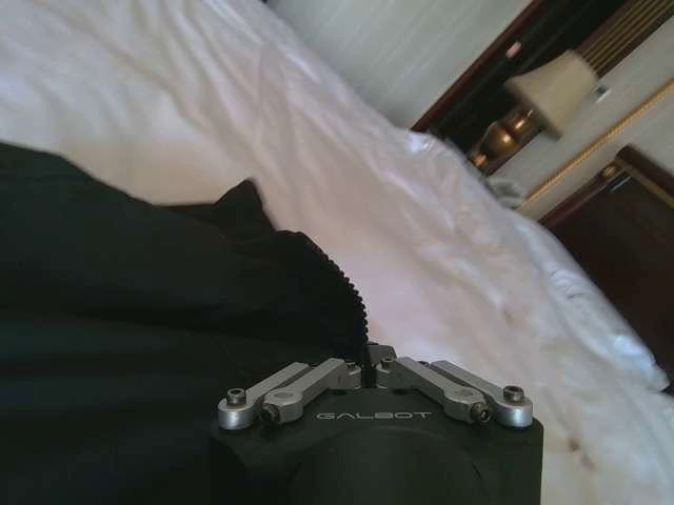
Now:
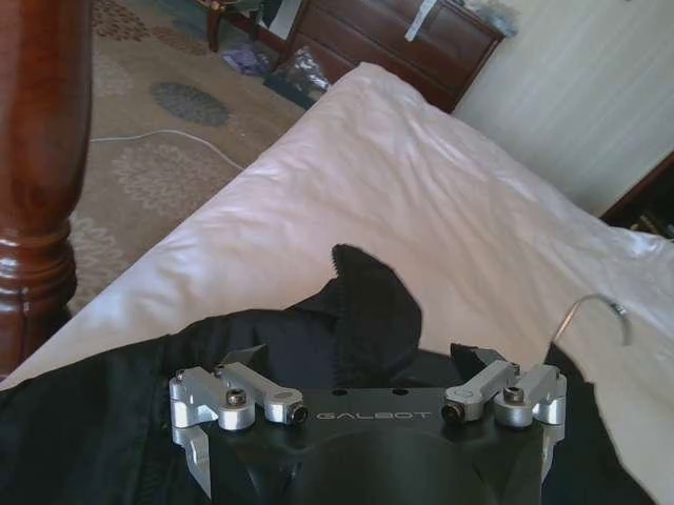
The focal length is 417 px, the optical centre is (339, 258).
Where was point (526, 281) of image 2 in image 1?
[279, 127]
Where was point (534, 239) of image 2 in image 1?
[305, 105]
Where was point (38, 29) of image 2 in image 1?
out of view
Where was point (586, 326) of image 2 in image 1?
[338, 177]
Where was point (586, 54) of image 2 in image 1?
out of view
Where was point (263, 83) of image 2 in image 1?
out of view
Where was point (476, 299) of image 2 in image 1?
[204, 121]
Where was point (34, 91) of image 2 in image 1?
out of view
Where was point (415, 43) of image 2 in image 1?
out of view
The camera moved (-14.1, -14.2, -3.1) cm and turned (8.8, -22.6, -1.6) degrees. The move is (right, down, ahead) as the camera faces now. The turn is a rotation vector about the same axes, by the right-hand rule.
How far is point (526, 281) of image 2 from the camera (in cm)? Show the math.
In image 1: (279, 127)
Lens distortion: small
Corrected for the turn = (279, 127) rotated by (-8.8, 22.6, 1.6) degrees = (448, 194)
Disparity in y = 194 - 281 = -87 px
Pixels from centre = 194 - 258 = -64 px
Depth = (focal length * move down - pixels from centre * move ahead) / disparity = (417 * (-14.2) - (-64) * (-3.1)) / (-87) = (-5921.4 - 198.4) / (-87) = -6119.8 / (-87) = 70.3 cm
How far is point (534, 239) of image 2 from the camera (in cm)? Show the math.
In image 1: (305, 105)
Lens distortion: small
Corrected for the turn = (305, 105) rotated by (-8.8, 22.6, 1.6) degrees = (476, 171)
Disparity in y = 171 - 239 = -68 px
Pixels from centre = 171 - 258 = -87 px
Depth = (focal length * move down - pixels from centre * move ahead) / disparity = (417 * (-14.2) - (-87) * (-3.1)) / (-68) = (-5921.4 - 269.7) / (-68) = -6191.1 / (-68) = 91.0 cm
